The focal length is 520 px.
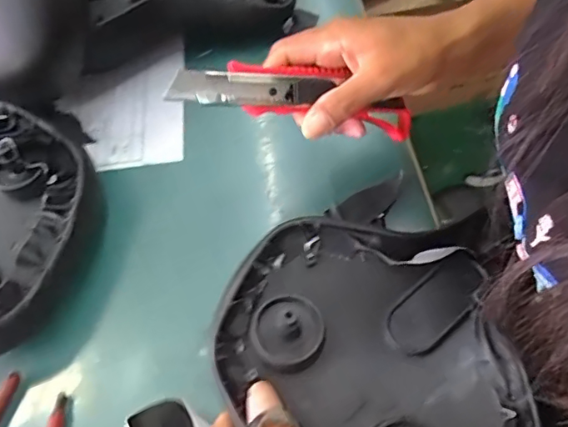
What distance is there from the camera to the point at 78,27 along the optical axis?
0.428m

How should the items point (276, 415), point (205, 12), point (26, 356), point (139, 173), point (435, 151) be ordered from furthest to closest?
1. point (435, 151)
2. point (205, 12)
3. point (139, 173)
4. point (26, 356)
5. point (276, 415)

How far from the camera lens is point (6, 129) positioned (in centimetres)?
38.7

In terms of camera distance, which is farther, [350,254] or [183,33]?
[183,33]

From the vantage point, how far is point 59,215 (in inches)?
14.54

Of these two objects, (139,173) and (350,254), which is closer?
(350,254)

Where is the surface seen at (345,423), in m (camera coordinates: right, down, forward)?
(0.033, 0.113, 0.278)

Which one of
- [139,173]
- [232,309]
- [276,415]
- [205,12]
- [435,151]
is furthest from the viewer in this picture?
[435,151]

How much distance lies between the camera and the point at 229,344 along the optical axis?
29.3cm

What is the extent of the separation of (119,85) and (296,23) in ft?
0.582

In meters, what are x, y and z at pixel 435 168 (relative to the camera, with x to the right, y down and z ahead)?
(0.154, -0.046, 0.524)

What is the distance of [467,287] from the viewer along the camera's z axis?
1.019 feet

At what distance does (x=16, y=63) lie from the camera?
415mm

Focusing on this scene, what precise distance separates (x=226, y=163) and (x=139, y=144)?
88 mm

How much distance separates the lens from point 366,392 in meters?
0.287

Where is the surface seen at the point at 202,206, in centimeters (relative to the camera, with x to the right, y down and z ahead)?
(-6.4, -0.6, 40.7)

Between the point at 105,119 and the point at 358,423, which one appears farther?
the point at 105,119

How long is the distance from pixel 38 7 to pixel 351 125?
267 mm

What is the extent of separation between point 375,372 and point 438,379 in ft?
0.113

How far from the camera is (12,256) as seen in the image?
359 mm

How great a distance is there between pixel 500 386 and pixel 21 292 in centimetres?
29.6

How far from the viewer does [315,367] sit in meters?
0.294

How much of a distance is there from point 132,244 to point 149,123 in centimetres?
12.7
